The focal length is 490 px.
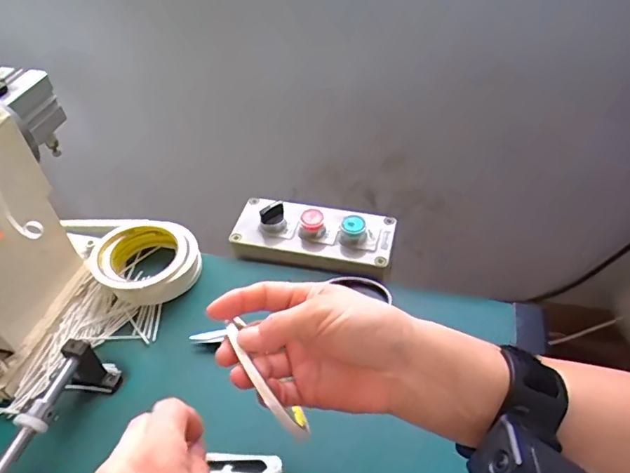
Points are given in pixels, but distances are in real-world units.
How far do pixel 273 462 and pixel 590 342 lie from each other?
1.239 meters

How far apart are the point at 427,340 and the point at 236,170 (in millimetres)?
1125

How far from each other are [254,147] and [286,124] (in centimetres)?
12.4

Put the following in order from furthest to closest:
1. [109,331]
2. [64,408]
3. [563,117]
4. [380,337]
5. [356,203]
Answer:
[356,203] → [563,117] → [109,331] → [64,408] → [380,337]

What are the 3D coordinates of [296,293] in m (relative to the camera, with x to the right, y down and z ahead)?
(-0.012, 0.036, 0.313)

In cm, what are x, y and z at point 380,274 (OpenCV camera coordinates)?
(6.7, 3.8, 50.3)

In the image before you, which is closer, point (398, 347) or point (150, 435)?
point (150, 435)

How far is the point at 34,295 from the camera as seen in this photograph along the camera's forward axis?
0.465 metres

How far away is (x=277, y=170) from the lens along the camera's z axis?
1286 mm

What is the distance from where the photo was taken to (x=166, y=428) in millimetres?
247

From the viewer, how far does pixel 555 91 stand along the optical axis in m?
0.816

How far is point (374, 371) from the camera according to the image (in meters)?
0.271

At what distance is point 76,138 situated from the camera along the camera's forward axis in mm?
1280

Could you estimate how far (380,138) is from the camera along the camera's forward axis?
1052 mm

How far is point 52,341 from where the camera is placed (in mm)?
462

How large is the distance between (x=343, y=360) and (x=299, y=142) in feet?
3.275

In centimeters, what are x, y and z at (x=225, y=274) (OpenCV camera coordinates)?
(-9.6, 4.1, 52.8)

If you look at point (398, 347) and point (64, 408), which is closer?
point (398, 347)

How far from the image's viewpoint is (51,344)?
460 mm

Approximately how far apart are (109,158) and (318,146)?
22.77 inches

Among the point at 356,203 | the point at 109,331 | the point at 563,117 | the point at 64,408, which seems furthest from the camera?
the point at 356,203

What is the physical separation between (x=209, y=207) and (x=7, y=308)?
1010 mm

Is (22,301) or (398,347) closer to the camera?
(398,347)
